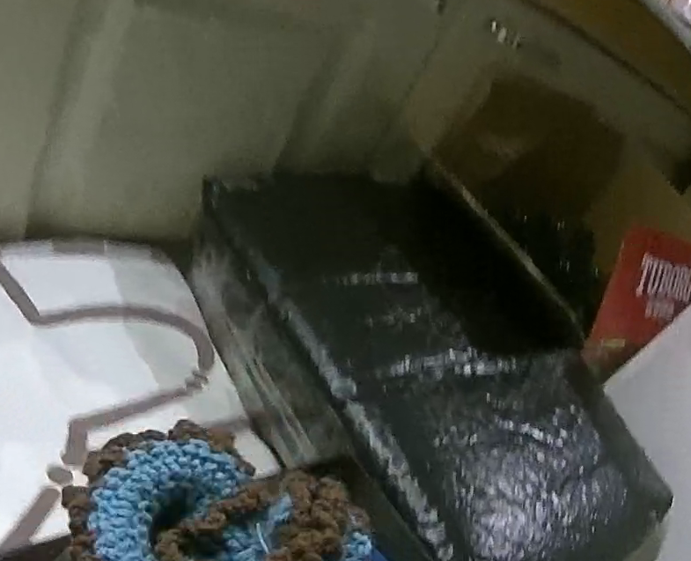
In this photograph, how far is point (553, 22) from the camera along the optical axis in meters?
0.52

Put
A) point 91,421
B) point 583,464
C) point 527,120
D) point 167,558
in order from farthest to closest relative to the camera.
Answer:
point 527,120 > point 583,464 > point 91,421 > point 167,558

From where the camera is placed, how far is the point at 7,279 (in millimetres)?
388

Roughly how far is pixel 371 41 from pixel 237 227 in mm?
173

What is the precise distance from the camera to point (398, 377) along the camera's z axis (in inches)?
15.24

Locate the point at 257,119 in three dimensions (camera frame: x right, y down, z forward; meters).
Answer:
(-0.059, -0.115, 0.461)

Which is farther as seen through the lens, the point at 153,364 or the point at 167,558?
the point at 153,364

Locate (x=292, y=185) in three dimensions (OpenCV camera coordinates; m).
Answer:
(-0.038, -0.072, 0.499)

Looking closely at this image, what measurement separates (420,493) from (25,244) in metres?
0.31

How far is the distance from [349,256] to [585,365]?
0.21m

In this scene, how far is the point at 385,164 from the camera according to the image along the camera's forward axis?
565 millimetres

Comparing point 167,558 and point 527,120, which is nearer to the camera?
point 167,558

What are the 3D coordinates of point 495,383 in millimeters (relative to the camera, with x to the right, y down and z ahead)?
(99, 65, 430)

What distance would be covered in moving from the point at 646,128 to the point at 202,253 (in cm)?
53.0

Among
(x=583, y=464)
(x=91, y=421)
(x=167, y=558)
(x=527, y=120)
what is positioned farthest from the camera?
(x=527, y=120)

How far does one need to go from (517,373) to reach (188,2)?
12.61 inches

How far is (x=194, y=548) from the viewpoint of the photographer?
0.12m

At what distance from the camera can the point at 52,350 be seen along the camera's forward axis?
36.4cm

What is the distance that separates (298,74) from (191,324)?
0.623ft

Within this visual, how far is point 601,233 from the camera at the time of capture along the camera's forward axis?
0.73 metres

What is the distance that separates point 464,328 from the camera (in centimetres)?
46.1

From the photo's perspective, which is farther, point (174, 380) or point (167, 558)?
point (174, 380)

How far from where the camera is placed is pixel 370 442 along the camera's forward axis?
0.34 metres
